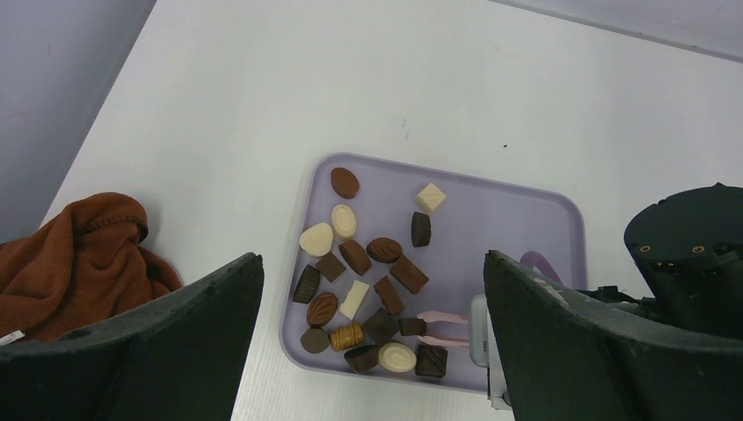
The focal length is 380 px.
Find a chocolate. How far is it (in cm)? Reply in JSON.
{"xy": [354, 254], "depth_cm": 36.4}
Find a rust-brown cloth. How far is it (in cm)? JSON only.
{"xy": [81, 274], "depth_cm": 28.9}
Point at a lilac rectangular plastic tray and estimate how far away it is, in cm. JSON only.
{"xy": [517, 219], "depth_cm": 42.4}
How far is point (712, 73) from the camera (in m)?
0.558
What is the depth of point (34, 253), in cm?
29.6
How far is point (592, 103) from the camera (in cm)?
50.2
